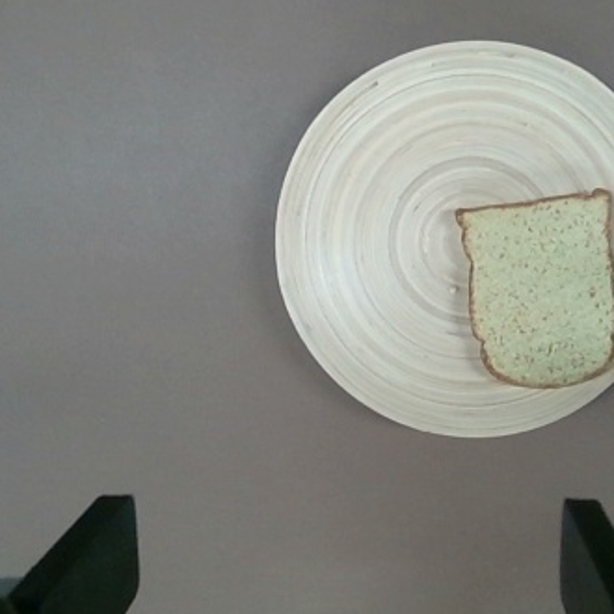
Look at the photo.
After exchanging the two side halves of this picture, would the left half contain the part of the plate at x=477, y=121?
yes
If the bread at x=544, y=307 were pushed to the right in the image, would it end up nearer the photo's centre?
no
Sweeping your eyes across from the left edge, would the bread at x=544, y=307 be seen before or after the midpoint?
after
